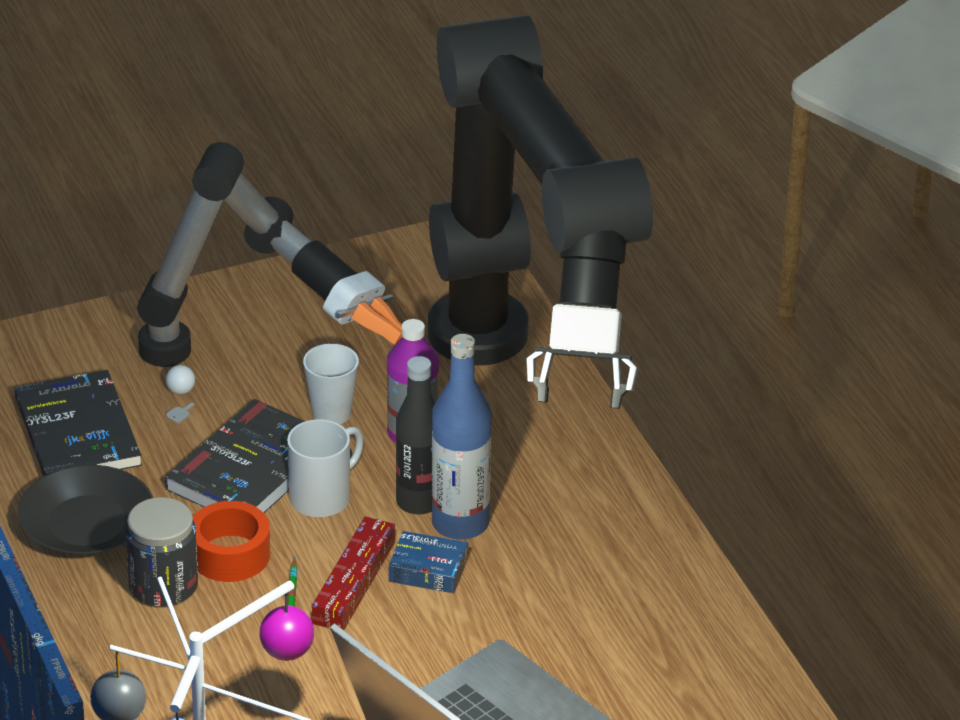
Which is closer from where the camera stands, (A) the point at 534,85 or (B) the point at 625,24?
(A) the point at 534,85

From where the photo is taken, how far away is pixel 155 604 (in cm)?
489.8

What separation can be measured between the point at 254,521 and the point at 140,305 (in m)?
0.418

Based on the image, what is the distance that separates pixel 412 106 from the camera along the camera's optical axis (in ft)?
22.678

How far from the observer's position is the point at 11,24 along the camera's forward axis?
7.103 meters

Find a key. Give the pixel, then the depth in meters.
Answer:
(179,413), 5.206 meters

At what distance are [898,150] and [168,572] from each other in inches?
67.19

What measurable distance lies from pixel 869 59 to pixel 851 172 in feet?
1.848

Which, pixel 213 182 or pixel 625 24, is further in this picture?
pixel 625 24

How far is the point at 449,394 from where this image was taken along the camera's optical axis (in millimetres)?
4894

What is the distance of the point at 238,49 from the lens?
23.123 ft

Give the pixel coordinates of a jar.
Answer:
(161, 551)

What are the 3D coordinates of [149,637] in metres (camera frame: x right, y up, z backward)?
(-0.419, -0.352, -4.862)

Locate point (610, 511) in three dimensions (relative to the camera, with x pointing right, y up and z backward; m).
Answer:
(0.172, -0.200, -5.063)

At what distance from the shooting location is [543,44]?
7.073 metres

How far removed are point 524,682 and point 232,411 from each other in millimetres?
669

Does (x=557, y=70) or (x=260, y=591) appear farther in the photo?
(x=557, y=70)

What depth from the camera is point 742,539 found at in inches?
236.25

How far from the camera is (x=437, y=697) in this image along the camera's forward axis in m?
4.765
